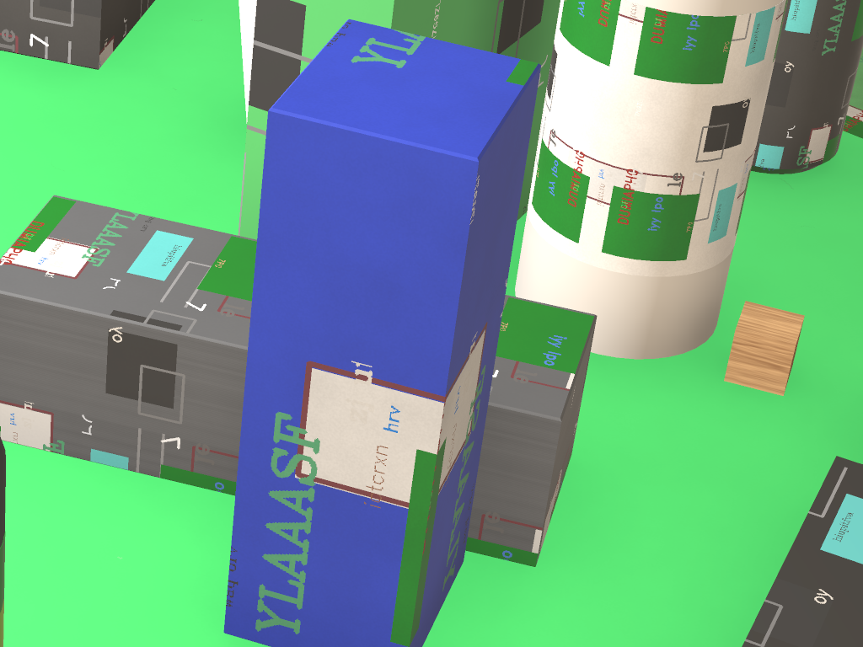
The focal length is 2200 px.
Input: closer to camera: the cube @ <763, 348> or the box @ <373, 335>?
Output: The box.
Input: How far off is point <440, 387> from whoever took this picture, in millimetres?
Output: 658 millimetres.
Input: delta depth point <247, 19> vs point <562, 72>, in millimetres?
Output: 132 millimetres.
